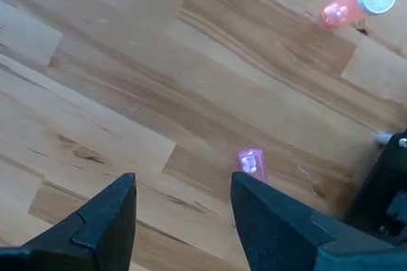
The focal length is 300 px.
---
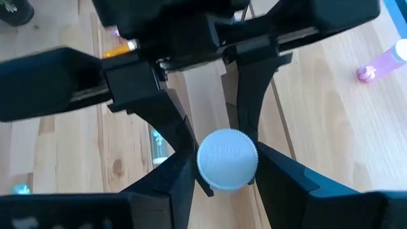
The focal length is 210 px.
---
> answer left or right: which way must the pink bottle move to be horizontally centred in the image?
Left.
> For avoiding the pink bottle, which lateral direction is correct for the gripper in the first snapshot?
Left.
